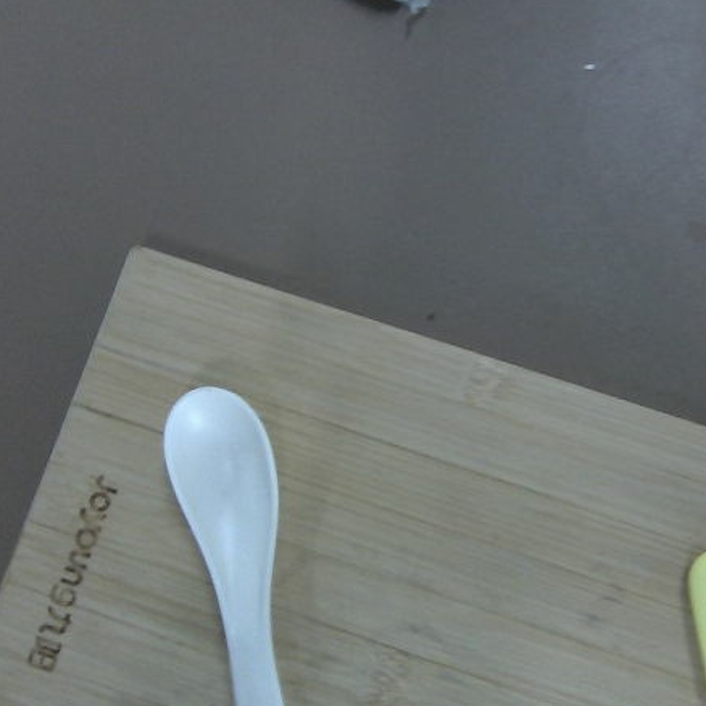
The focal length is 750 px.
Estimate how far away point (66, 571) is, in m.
0.270
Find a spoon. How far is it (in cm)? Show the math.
Location: (221, 466)
Opposite edges: (200, 389), (278, 675)
Span in the image = √((278 − 200)² + (675 − 389)²) = 296 px
Actual span ≈ 10.5 cm
Depth = focal length × actual span / span in the image = 750 × 10.5 / 296 = 26.6 cm
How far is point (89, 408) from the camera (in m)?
0.276
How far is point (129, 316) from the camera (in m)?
0.280
